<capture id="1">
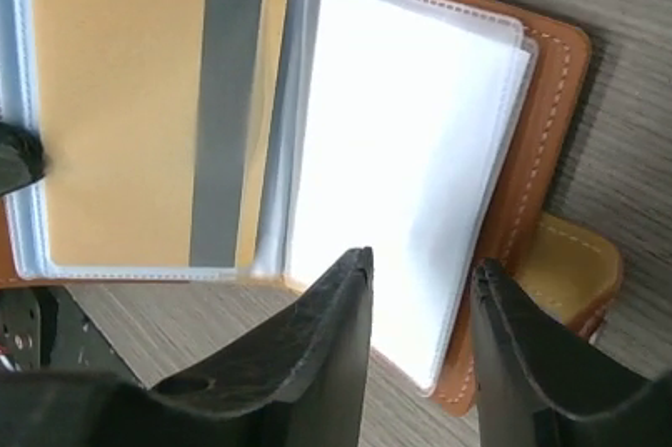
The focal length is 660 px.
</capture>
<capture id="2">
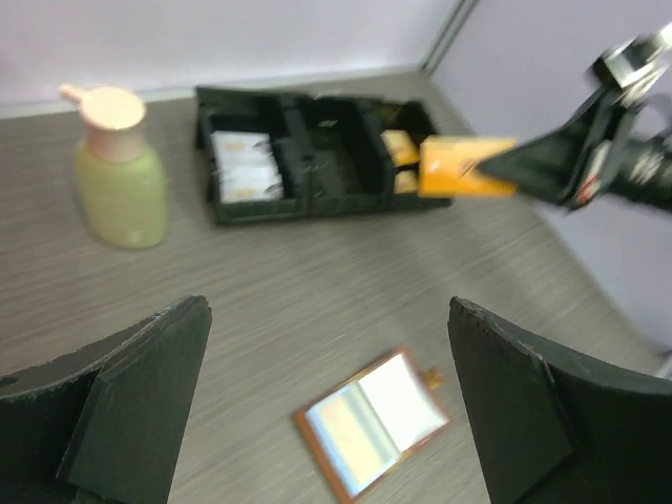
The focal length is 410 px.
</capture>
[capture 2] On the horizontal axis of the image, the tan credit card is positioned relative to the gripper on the right.
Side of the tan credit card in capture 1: left.
